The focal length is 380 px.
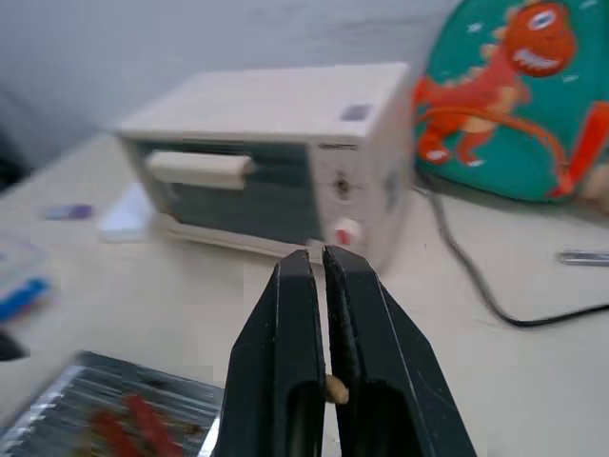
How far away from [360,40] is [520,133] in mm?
298

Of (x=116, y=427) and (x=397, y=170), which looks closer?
(x=116, y=427)

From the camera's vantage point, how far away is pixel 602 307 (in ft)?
1.20

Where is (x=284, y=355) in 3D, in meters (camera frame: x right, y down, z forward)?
(-0.002, 0.021, 0.061)

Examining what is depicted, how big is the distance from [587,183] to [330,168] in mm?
296

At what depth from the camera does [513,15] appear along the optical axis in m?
0.43

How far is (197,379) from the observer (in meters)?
0.38

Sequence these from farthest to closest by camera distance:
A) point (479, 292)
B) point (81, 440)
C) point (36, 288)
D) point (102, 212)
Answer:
1. point (102, 212)
2. point (36, 288)
3. point (479, 292)
4. point (81, 440)

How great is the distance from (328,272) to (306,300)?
1.8 cm

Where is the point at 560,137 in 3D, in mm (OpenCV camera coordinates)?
(292, -102, 414)

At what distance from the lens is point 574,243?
0.44 m

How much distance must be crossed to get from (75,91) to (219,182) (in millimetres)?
768

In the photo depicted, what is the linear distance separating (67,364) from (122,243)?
0.22 m

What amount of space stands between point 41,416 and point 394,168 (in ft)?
1.44

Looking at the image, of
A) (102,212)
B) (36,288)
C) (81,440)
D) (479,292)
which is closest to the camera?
(81,440)

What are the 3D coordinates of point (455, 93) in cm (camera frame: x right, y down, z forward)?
(20.0, -17.2, 47.6)

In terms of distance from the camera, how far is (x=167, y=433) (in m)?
0.34

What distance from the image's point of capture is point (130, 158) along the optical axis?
47.1 cm

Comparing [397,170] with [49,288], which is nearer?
[397,170]

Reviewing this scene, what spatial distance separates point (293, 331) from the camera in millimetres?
65

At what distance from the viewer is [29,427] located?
359mm

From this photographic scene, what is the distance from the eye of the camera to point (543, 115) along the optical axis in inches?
16.56

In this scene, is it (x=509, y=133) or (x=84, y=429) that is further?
(x=509, y=133)
